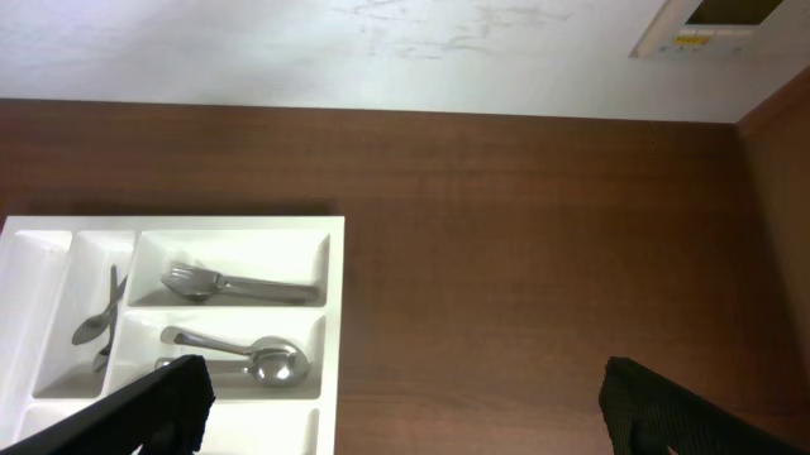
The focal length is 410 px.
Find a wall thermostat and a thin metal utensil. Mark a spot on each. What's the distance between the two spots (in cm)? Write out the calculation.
Wall thermostat: at (699, 27), depth ≈ 46.4 cm
Thin metal utensil: at (198, 283), depth ≈ 53.2 cm
Difference in the image plane ≈ 67.5 cm
Depth difference = 53.2 - 46.4 = 6.8 cm
Straight-line distance = √(difference in the image plane² + depth difference²) = √(67.5² + 6.8²) = 67.8 cm
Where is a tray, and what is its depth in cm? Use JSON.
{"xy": [60, 250], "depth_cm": 55.4}
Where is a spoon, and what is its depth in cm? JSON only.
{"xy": [276, 365], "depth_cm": 49.7}
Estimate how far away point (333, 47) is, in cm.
53.2
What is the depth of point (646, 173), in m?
0.610
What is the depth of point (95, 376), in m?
0.496
